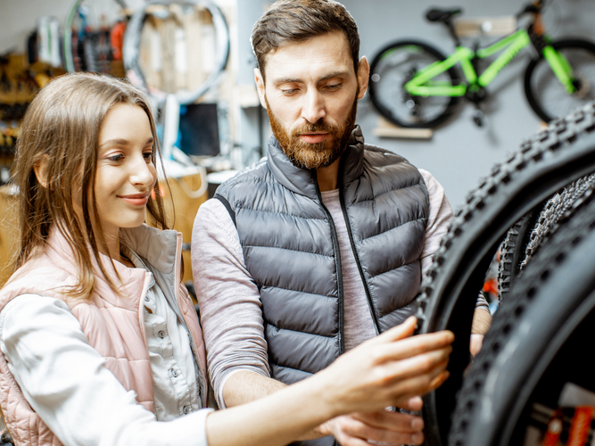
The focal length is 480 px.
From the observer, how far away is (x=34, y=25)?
14.9 ft

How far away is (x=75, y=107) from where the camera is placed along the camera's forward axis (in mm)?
873

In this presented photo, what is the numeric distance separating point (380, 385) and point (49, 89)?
825 mm

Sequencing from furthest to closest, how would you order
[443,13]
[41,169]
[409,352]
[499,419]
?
[443,13]
[41,169]
[409,352]
[499,419]

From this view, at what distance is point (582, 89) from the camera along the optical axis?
12.1 feet

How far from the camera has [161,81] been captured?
432cm

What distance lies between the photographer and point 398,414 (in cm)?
51

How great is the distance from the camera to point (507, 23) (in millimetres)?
3812

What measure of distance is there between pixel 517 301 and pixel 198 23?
418cm

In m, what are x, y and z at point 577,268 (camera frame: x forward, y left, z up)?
(0.32, -0.19, -0.03)

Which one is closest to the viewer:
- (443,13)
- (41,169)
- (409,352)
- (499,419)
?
(499,419)

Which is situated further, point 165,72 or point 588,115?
point 165,72

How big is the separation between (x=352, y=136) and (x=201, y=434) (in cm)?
82

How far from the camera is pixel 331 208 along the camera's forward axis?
1.16m

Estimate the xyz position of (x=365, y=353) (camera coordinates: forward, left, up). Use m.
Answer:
(0.48, -0.07, -0.13)

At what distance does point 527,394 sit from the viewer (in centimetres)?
34

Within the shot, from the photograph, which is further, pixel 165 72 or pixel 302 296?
pixel 165 72

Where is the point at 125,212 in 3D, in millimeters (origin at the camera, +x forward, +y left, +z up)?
(902, 317, 19)

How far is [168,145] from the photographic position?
3836 millimetres

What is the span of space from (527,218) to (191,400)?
0.68m

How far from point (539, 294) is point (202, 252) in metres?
0.83

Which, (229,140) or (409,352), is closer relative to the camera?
(409,352)

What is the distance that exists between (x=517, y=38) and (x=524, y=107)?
56 centimetres
